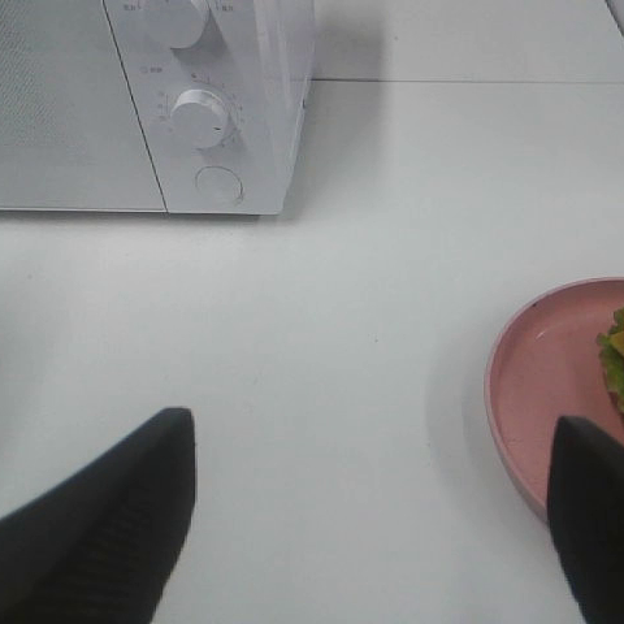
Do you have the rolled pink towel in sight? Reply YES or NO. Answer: NO
